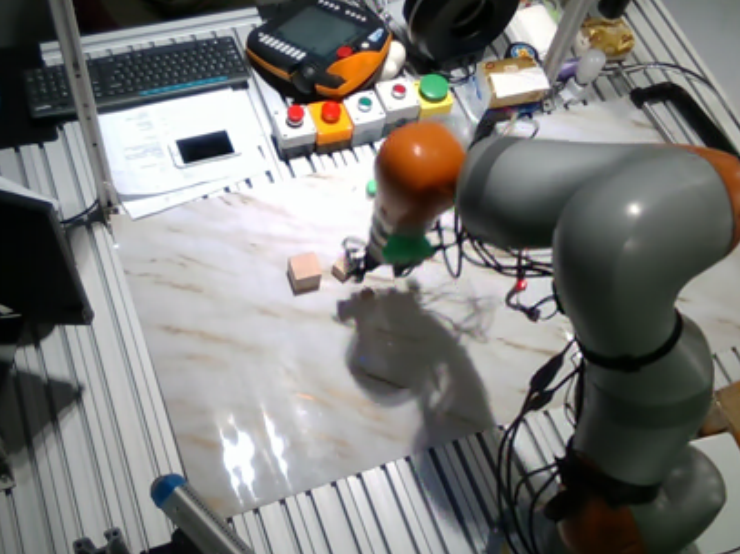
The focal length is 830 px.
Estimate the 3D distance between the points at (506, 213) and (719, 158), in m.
0.22
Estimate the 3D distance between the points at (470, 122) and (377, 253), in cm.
29.1
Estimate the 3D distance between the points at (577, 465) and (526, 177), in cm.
33.8
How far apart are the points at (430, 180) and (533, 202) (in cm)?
19.3
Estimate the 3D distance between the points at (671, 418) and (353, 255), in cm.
63.5
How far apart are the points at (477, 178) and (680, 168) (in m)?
0.24
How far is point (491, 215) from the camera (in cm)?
94.9
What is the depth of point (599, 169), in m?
0.89
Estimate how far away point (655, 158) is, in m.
0.80
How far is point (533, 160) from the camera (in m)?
0.92
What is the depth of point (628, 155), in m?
0.87
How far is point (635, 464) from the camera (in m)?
0.91
